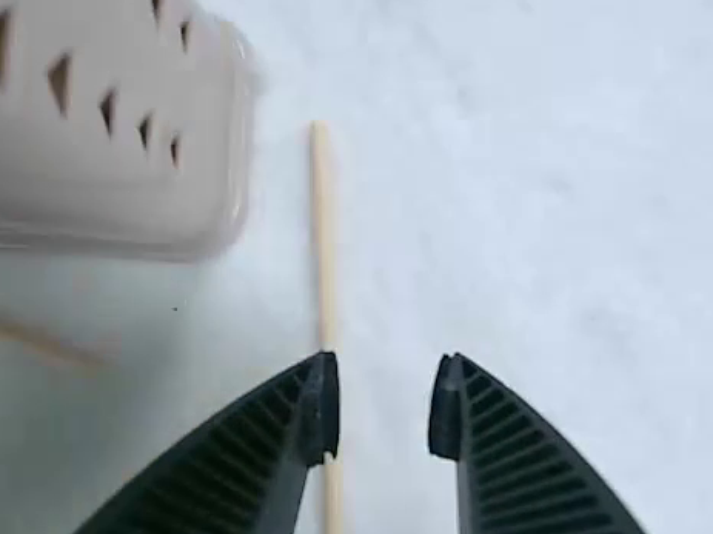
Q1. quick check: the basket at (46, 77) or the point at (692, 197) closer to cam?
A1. basket at (46, 77)

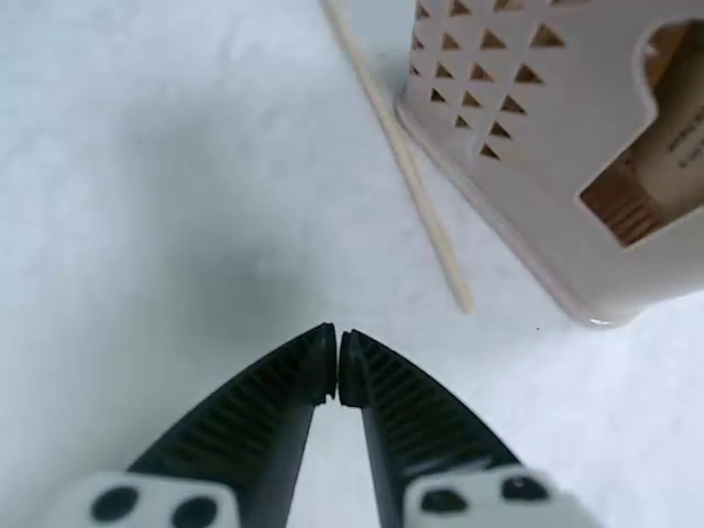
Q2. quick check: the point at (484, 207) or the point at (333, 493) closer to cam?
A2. point at (333, 493)

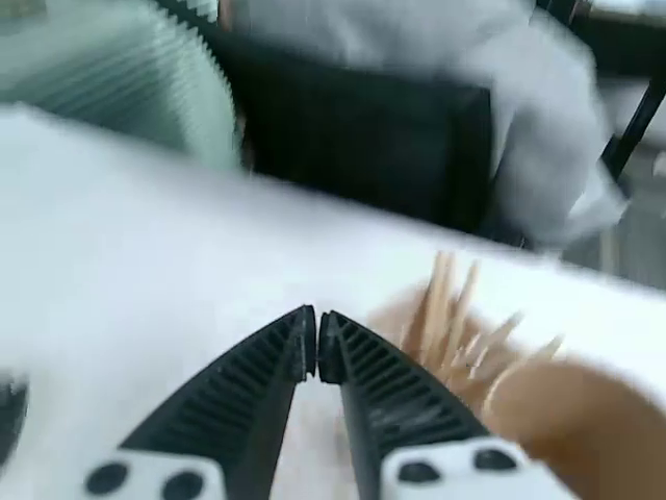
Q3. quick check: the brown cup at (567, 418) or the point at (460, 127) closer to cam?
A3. brown cup at (567, 418)

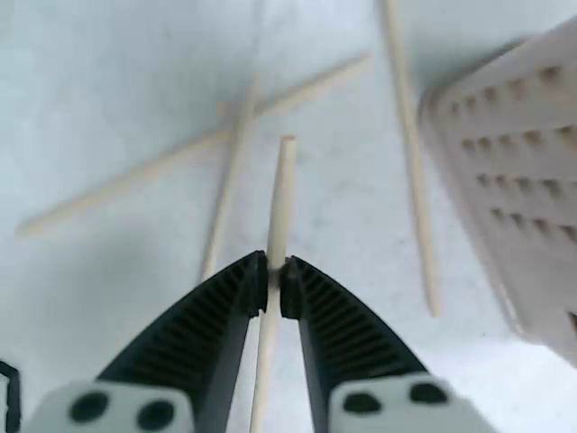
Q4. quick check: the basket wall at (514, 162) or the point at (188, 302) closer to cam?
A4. point at (188, 302)

